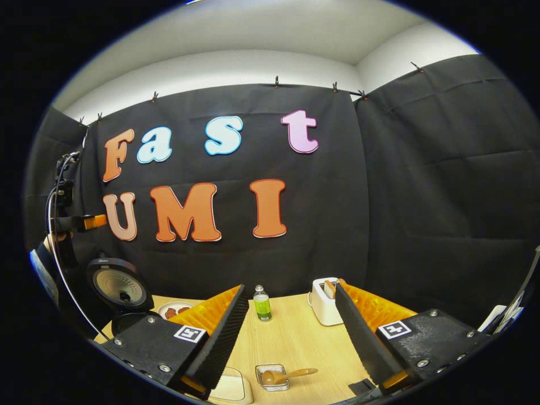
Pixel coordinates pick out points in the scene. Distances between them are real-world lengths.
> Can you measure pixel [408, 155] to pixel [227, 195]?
approx 919 millimetres
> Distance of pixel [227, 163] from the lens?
Roughly 863 millimetres.
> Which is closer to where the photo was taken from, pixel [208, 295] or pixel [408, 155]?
Pretty sure it's pixel [408, 155].
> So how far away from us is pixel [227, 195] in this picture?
The depth is 864 millimetres.
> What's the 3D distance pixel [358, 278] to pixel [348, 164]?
Looks like 772 millimetres.
